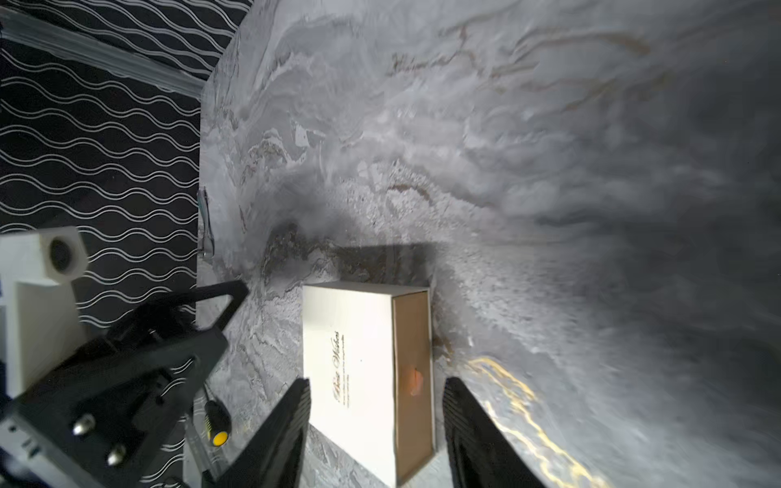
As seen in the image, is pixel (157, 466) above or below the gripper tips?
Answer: below
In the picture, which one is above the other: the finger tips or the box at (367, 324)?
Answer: the box at (367, 324)
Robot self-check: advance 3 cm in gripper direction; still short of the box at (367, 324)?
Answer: yes
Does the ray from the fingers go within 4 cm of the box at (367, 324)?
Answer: yes
